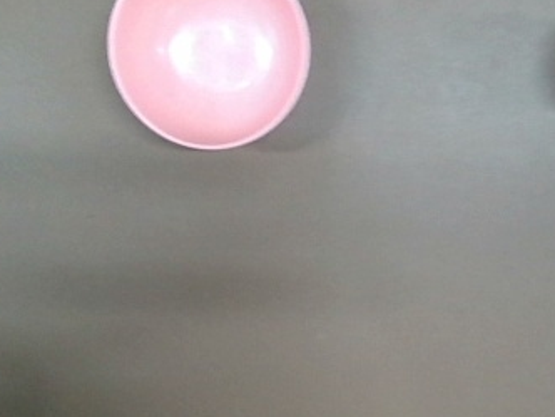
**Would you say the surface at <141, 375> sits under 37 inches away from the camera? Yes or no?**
Yes.

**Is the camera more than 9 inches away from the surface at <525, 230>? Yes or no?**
Yes.

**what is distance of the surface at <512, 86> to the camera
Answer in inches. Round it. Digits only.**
19

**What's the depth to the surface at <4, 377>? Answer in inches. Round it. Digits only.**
22

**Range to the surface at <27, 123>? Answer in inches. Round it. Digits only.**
20

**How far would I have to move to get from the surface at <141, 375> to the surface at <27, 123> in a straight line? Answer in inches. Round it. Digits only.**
9

